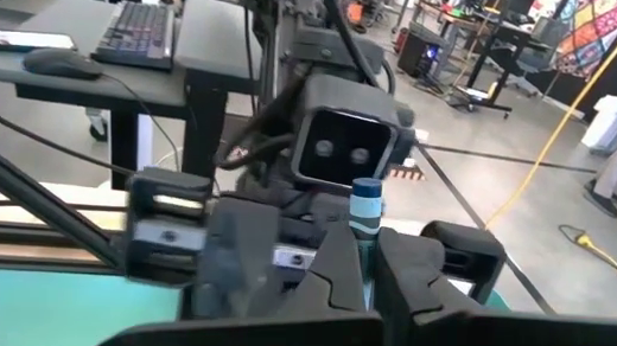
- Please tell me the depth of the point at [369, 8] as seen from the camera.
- ~182.2 in
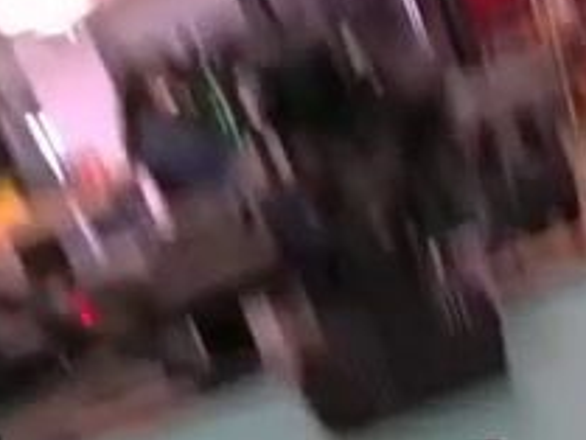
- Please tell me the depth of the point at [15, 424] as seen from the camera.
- ~34.9 in
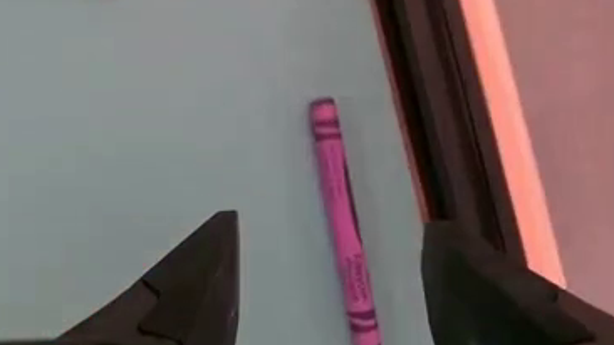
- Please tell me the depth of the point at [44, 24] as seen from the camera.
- ~6.1 in
